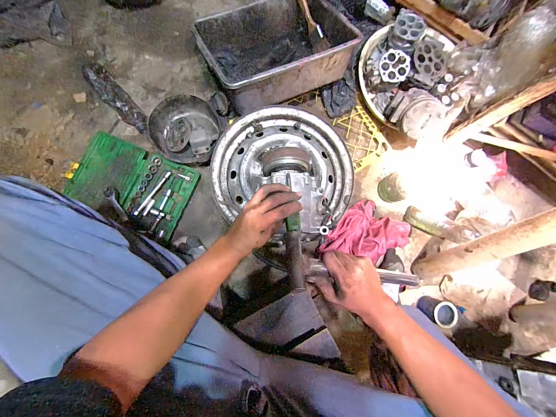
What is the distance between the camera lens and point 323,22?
2.269 ft

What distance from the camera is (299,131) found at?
0.646 m

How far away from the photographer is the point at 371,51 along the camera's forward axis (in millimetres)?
755

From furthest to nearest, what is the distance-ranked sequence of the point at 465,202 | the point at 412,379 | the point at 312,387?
the point at 465,202
the point at 312,387
the point at 412,379

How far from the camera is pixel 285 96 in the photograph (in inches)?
26.00

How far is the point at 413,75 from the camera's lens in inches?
27.93

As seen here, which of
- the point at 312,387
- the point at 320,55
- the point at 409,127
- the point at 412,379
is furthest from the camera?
the point at 409,127

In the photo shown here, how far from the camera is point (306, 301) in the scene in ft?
1.672

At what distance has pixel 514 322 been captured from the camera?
0.744 metres

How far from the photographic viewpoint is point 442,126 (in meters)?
0.793

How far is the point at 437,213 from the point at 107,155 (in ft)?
3.330

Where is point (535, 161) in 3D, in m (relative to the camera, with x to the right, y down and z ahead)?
(0.746, -0.137, 0.689)

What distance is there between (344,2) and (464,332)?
110.1 centimetres

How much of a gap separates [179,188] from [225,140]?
0.209m

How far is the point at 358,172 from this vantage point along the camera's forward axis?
30.25 inches

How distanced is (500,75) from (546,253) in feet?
1.958

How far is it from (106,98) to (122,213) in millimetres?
352

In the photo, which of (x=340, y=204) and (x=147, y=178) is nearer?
(x=340, y=204)

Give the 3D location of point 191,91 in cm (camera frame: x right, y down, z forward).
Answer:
(-27.7, -37.3, 75.7)

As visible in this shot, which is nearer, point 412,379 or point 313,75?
point 412,379

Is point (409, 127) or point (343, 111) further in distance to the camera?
point (343, 111)

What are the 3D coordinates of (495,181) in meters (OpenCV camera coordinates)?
(0.724, -0.090, 0.790)

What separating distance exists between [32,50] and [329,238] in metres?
1.043
